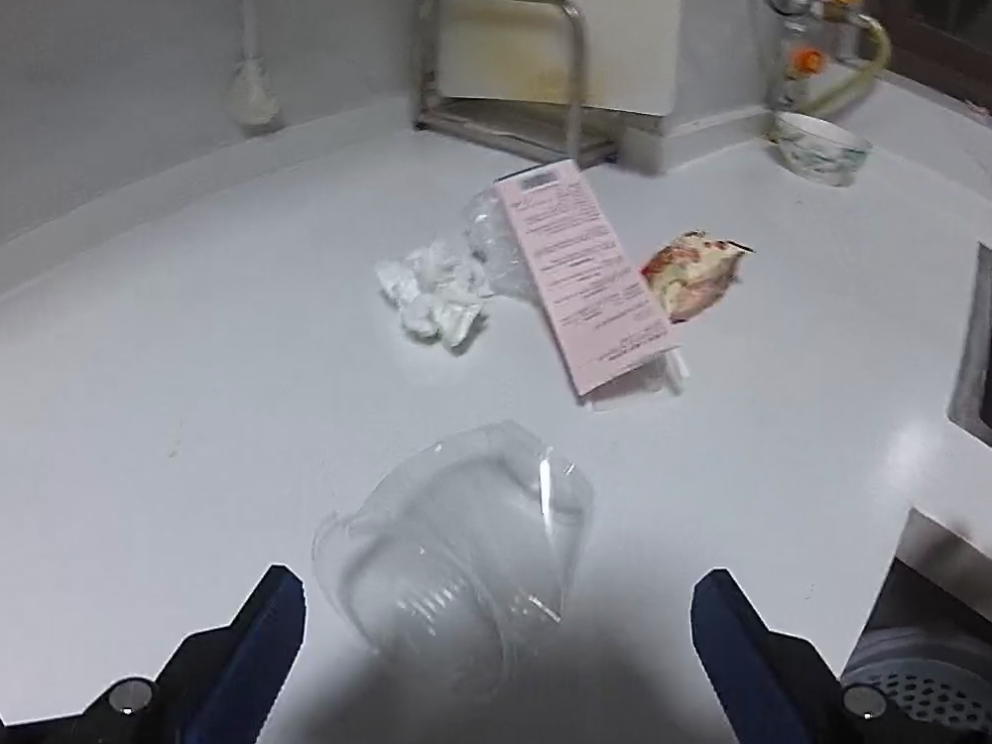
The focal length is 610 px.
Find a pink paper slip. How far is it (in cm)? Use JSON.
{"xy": [606, 317], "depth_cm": 30.4}
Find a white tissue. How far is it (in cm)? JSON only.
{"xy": [435, 286], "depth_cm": 32.6}
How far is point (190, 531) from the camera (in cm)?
23.1
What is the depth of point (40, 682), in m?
0.170
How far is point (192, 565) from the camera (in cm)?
21.9
